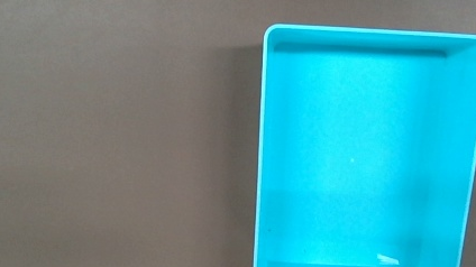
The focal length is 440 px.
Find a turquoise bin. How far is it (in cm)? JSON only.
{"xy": [373, 113], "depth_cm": 56.1}
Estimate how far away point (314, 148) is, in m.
0.572
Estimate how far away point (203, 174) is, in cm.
58.0
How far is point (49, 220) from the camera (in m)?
0.597
